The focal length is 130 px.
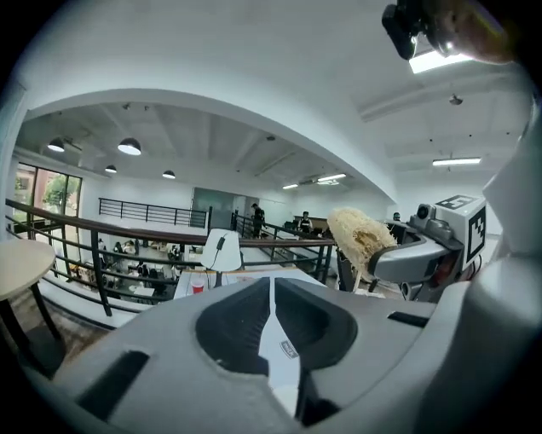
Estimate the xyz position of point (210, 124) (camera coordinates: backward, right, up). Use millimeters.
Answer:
(-2511, -1430, 2202)

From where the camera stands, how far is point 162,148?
3182 mm

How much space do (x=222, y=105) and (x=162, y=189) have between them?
4539 mm

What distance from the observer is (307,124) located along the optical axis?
1.306m

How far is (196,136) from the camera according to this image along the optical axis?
2951 mm

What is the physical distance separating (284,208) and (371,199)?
3395 mm

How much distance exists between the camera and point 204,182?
14.337ft

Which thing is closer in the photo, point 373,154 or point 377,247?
point 377,247

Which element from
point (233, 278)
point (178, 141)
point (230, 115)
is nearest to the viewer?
point (233, 278)

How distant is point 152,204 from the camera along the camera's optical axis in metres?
3.709

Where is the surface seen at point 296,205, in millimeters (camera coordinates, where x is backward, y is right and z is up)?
(-5473, 1120, 479)

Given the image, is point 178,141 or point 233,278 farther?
point 178,141

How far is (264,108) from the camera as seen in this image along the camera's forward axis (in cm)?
105.9

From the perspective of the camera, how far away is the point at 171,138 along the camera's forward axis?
2.824 m

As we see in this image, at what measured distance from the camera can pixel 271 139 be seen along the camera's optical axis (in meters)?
2.557

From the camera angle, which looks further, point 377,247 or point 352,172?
point 352,172

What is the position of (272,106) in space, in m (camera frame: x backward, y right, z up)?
(-1.088, 0.010, 1.145)

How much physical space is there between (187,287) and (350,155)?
8.297 ft

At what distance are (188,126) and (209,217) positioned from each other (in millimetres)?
3134

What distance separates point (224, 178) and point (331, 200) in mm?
4519

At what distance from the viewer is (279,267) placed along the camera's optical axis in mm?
1181

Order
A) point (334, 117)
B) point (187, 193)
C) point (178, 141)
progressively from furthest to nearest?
point (187, 193) → point (178, 141) → point (334, 117)

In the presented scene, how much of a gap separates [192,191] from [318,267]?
477.3 centimetres
